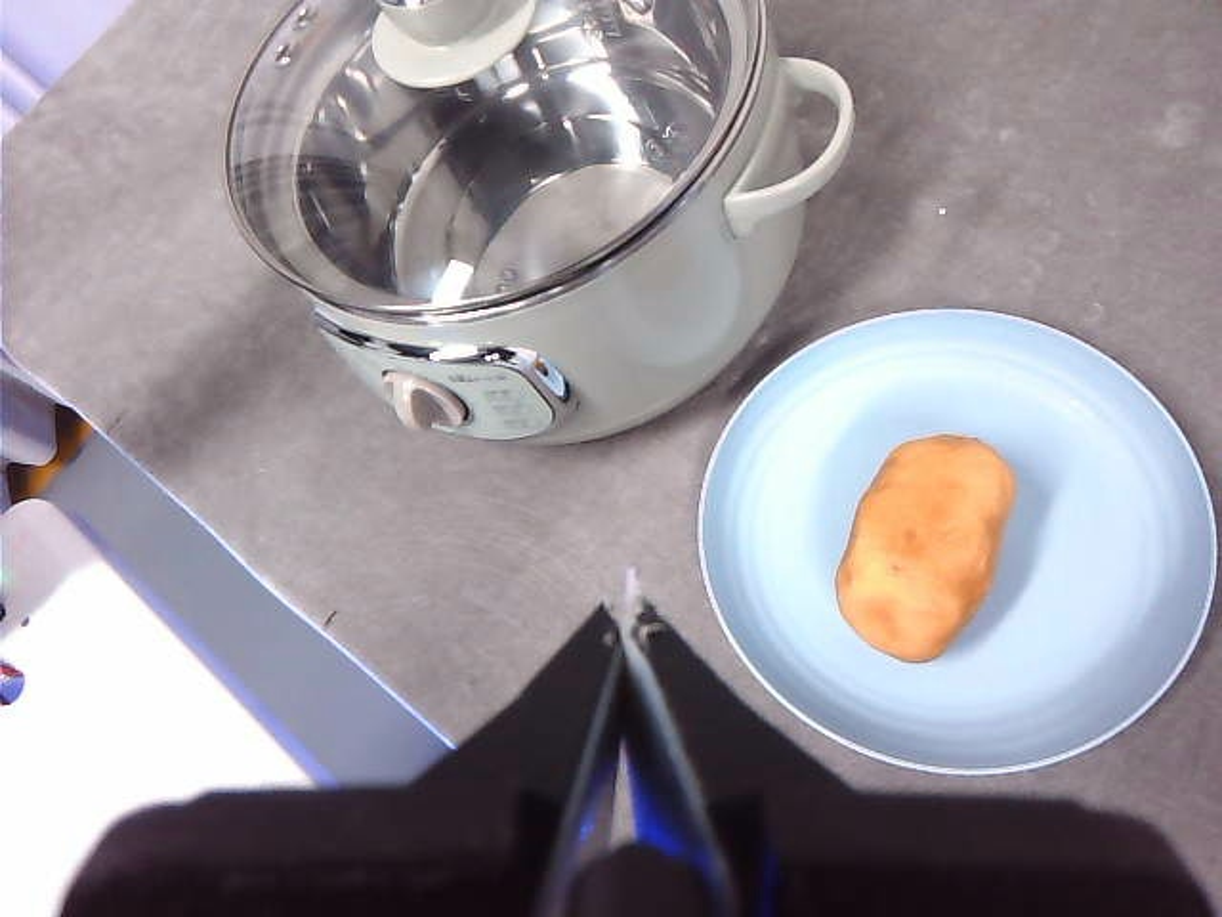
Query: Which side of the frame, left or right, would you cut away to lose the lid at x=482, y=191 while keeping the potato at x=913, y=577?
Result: left
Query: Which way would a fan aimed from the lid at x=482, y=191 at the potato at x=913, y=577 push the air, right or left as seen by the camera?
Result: right
